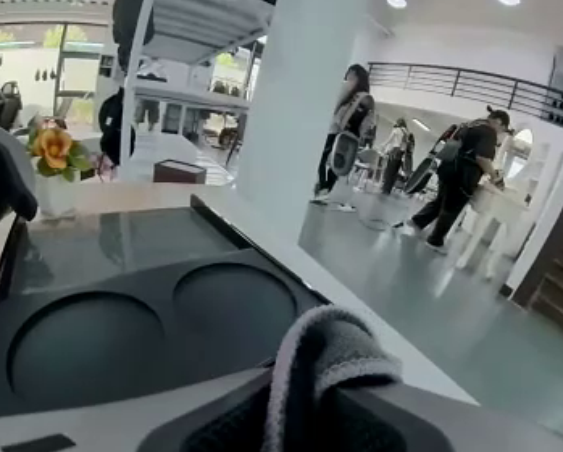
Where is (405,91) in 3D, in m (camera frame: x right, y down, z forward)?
(3.044, -3.473, 5.366)

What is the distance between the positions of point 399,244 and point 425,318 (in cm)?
101.5

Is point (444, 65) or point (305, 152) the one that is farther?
point (444, 65)

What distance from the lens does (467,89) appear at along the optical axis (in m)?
4.36

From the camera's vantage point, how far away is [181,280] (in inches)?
6.18

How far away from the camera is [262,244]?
401mm

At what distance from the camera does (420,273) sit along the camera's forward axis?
5.408ft

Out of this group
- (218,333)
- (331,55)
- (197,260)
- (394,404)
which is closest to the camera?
(394,404)

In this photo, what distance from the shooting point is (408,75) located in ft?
17.16

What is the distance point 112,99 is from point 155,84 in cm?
30.6

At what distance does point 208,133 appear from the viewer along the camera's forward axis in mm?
5340

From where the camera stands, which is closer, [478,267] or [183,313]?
[183,313]

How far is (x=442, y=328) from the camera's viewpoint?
1116mm

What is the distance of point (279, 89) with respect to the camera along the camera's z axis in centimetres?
78.5

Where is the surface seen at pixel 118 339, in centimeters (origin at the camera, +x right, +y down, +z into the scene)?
(-8.1, 5.4, 10.1)

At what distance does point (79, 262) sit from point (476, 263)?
2.91 m

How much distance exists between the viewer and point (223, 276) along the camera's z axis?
17.1 centimetres

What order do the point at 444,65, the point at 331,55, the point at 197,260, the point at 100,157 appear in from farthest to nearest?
the point at 444,65 > the point at 100,157 > the point at 331,55 > the point at 197,260

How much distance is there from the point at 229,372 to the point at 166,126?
5.59 meters

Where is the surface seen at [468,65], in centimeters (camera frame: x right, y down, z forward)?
(414.0, -381.2, 418.2)

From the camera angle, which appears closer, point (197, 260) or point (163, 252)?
point (197, 260)

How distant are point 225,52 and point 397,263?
2.05 metres

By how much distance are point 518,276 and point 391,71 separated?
239.65 inches
